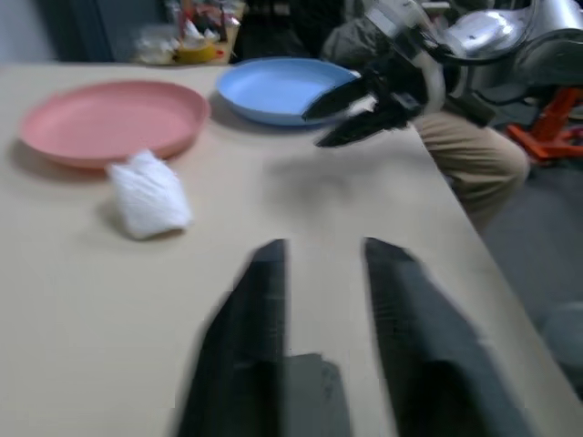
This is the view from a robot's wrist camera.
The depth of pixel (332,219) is 28.9 centimetres.
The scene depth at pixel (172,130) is 39.5 centimetres.
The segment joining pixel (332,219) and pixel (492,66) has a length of 19.1 centimetres.
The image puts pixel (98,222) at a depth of 28.1 centimetres.
